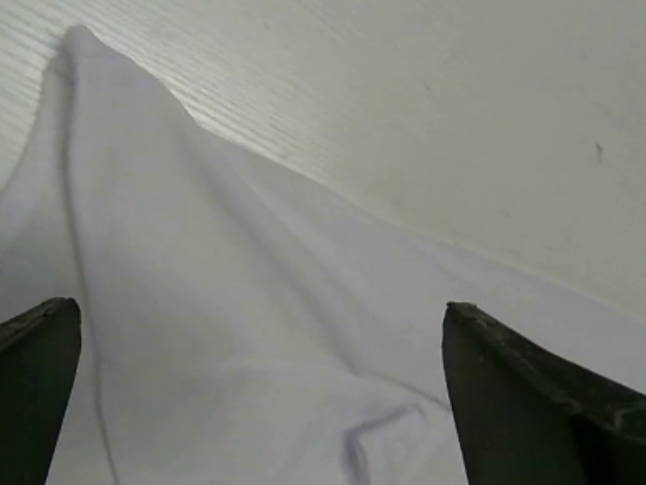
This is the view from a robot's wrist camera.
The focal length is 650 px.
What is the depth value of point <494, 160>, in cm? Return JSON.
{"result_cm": 36.0}
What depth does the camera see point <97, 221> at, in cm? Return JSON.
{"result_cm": 27.6}
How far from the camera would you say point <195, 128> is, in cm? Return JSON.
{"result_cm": 29.0}
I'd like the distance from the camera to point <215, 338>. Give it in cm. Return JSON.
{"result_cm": 30.5}
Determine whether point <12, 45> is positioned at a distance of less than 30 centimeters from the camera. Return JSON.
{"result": true}
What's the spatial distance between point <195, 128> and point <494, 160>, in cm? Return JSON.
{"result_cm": 16.6}
